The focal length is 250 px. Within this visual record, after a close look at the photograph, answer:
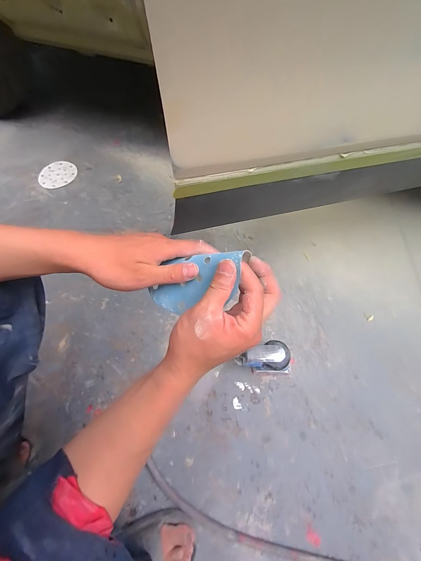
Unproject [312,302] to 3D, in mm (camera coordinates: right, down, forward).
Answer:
(289, 64, 716)

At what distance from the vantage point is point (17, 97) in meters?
1.247

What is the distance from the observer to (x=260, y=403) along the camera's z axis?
61.3cm

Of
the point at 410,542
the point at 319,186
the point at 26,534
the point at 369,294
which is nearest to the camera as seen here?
the point at 26,534

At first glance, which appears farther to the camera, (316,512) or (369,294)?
(369,294)

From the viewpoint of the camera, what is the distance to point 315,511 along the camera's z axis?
52.3cm

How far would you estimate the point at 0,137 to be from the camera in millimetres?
1059

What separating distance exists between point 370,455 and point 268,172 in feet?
2.156

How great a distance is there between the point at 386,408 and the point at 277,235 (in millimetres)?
538

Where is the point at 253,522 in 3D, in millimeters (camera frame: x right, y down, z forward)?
(89, 501, 520)

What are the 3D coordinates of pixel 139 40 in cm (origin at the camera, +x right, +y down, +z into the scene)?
(-19.9, -67.2, 70.4)

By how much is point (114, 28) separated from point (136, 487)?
115.1cm

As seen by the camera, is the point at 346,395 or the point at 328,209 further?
the point at 328,209

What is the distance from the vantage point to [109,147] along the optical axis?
106.0cm

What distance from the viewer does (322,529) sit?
1.672ft

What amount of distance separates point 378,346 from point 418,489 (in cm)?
29.7

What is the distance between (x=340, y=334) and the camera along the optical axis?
690 mm

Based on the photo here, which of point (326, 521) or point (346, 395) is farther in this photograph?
point (346, 395)

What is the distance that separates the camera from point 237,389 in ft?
2.069

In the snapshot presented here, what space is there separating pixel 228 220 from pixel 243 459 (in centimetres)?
53.5

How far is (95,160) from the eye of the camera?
1014 mm

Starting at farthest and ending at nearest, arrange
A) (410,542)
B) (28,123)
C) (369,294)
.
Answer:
1. (28,123)
2. (369,294)
3. (410,542)

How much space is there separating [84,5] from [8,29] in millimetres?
333
